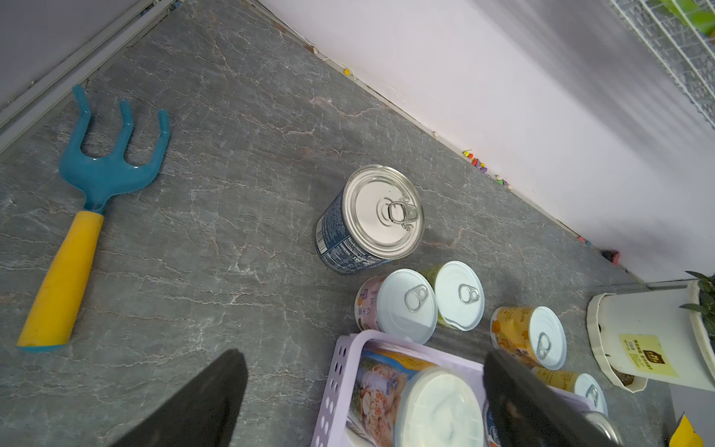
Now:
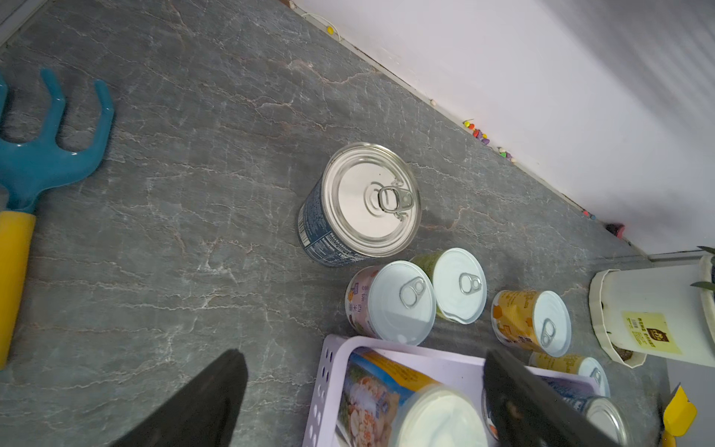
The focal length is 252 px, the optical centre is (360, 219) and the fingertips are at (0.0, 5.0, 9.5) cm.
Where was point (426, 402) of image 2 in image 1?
[430, 378]
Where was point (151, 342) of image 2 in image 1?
[186, 331]
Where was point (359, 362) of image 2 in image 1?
[371, 355]
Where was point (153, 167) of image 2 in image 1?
[197, 181]
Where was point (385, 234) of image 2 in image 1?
[394, 241]
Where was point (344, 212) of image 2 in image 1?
[360, 220]
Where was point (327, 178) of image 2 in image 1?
[347, 192]
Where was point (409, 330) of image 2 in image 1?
[413, 332]
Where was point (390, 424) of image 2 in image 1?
[399, 394]
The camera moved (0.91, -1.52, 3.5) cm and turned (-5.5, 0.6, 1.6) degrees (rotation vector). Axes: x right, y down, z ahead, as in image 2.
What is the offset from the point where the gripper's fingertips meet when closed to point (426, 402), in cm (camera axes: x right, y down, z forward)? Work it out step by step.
Match in image 1: (430, 378)
Lens distortion: small
Without the rotation = (430, 378) rotated by (5.5, -0.6, -1.6) degrees = (427, 344)
Shift in y = 344 - 402 = -58 px
Pixels from centre = 344 - 219 = 125 px
Depth = (focal length * move down - pixels from centre * move ahead) / shift = (252 * (-1.52) - 125 * 3.5) / (-58) = (-383.04 - 437.5) / (-58) = -820.54 / (-58) = 14.1 cm
Right of the camera: about 3.7 cm
Down from the camera: about 9.6 cm
Offset = (right, down, depth) - fingertips = (3.7, 9.6, 14.1) - (0.0, 5.0, 9.5) = (3.7, 4.6, 4.6) cm
Between the fingers? no
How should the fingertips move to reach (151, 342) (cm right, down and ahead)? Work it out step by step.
Match in image 1: (186, 331)
Lens distortion: small
Without the rotation = (186, 331) rotated by (5.5, -0.6, -1.6) degrees = (192, 308)
Shift in x = 192 - 151 = 41 px
Pixels from centre = 192 - 360 = -168 px
Depth = (focal length * move right - pixels from centre * move ahead) / shift = (252 * 0.91 - (-168) * 3.5) / 41 = (229.32 - (-588)) / 41 = 817.32 / 41 = 19.9 cm
Right of the camera: about -16.7 cm
Down from the camera: about 9.1 cm
Offset = (right, down, depth) - fingertips = (-16.7, 9.1, 19.9) - (0.0, 5.0, 9.5) = (-16.7, 4.1, 10.4) cm
Between the fingers? no
